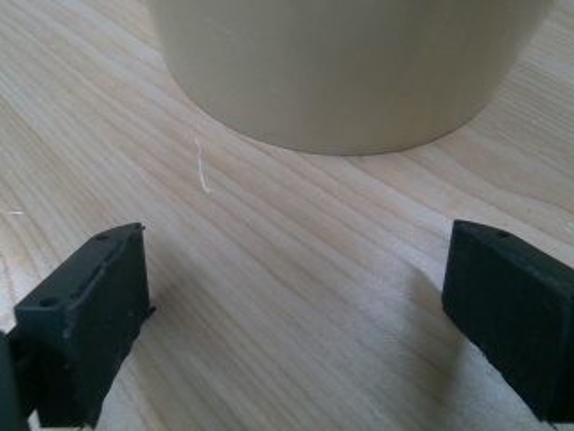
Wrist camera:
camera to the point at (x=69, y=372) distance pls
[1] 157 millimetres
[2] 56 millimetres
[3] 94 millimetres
[2]
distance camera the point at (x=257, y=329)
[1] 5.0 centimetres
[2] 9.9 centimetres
[2]
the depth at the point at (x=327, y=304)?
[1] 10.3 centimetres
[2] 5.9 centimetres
[1]
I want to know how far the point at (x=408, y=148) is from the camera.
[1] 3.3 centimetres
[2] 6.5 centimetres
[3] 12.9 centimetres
[3]
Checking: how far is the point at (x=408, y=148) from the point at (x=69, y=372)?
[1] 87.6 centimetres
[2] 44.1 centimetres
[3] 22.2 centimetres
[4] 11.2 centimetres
[4]
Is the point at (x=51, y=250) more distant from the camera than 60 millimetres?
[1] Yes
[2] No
[1]
